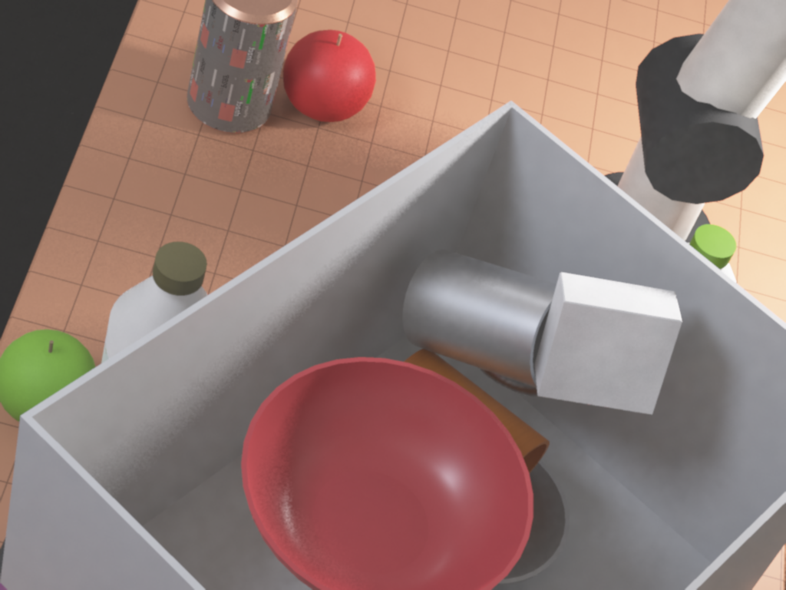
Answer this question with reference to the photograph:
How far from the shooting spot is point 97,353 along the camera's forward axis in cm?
126.0

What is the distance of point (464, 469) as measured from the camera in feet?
3.55

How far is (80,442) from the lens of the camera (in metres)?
1.02

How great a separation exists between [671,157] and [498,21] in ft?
1.07

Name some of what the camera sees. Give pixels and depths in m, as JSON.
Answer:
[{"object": "box", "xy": [607, 343], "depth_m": 1.107}, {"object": "mug", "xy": [479, 316], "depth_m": 1.149}]

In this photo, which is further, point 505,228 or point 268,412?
point 505,228

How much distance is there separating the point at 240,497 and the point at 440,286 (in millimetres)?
193

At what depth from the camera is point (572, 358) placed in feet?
3.65

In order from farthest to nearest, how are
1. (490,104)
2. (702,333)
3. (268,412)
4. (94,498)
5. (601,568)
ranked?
(490,104), (601,568), (702,333), (268,412), (94,498)

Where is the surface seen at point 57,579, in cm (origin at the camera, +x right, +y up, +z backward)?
(-18.4, -15.6, -101.7)

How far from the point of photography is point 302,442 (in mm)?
1069

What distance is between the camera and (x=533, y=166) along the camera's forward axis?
119.3cm

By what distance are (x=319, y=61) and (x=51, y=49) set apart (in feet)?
4.44

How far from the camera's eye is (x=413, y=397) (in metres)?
1.09

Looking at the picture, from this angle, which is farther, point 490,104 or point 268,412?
point 490,104

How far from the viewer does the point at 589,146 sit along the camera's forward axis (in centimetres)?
149.9

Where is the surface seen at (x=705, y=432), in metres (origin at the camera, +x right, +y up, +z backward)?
(0.203, -0.089, -1.201)

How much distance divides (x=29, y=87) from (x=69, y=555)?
171.4cm
